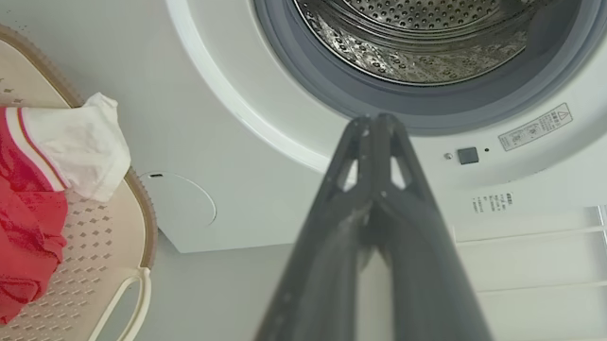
spatial distance the point at (282, 28) to the point at (173, 177) (inches): 10.6
spatial distance the point at (493, 202) to the point at (581, 283) (inches): 60.8
spatial distance the point at (19, 152) to the point at (287, 46) (inches): 10.7
